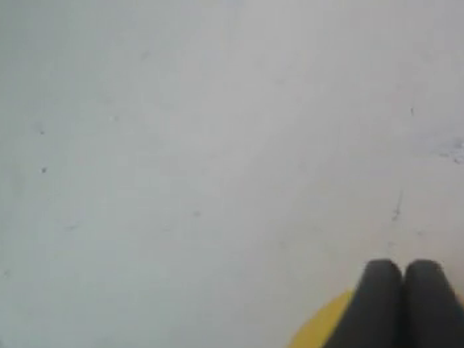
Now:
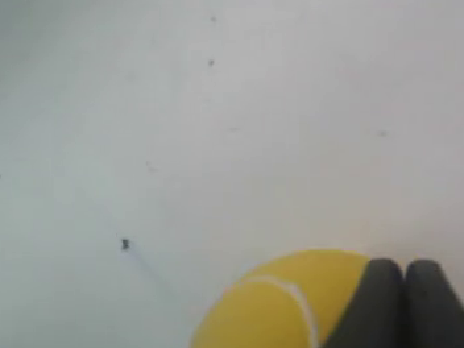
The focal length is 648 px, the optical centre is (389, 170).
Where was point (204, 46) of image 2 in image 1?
[27, 160]
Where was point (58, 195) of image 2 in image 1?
out of view
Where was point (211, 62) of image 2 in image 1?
[35, 173]
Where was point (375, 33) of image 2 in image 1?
[171, 125]
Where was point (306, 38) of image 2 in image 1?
[113, 139]
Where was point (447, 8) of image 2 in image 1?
[229, 94]
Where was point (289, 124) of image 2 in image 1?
[108, 218]
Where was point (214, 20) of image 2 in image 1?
[32, 135]
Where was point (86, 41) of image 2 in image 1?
out of view
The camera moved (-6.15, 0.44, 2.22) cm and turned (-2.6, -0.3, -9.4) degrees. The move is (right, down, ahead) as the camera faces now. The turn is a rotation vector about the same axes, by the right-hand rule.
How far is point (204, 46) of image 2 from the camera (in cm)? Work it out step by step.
Match in image 1: (27, 160)
Lens distortion: small
Without the rotation = (27, 160) rotated by (2.6, 0.3, 9.4) degrees = (39, 72)
Parallax in x = 39 - 204 = -165 px
Pixels from centre = 39 - 389 = -350 px
Depth = (focal length * move right - pixels from centre * move ahead) / parallax = (648 * (-6.15) - (-350) * 2.22) / (-165) = (-3985.2 - (-777)) / (-165) = -3208.2 / (-165) = 19.4 cm
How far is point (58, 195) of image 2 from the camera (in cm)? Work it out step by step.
Match in image 1: out of view, so can't triangulate
Depth ≈ 20.3 cm
